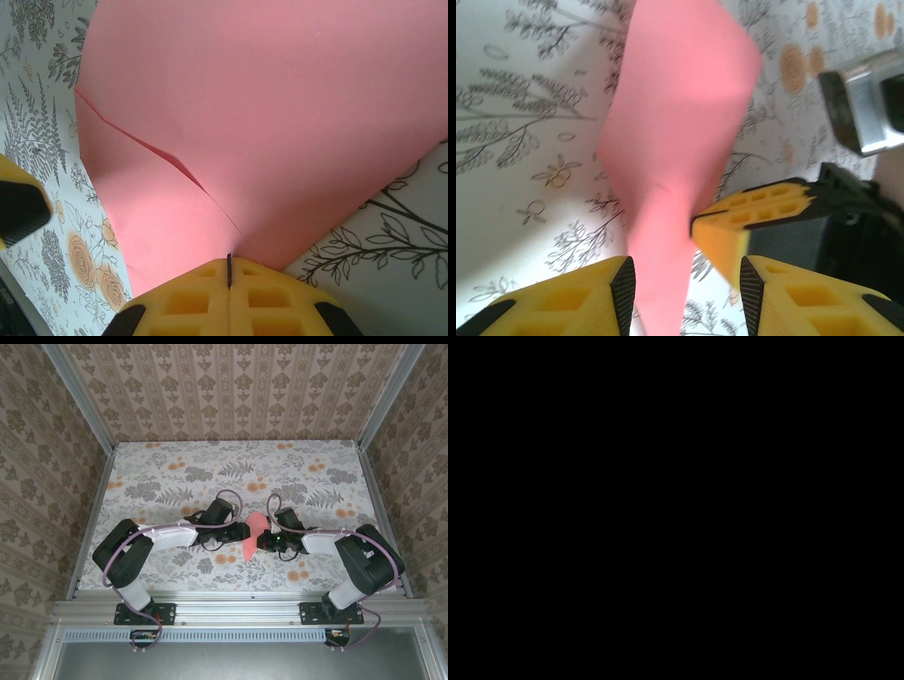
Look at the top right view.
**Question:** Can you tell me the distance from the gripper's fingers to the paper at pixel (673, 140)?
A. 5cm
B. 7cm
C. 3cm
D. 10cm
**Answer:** B

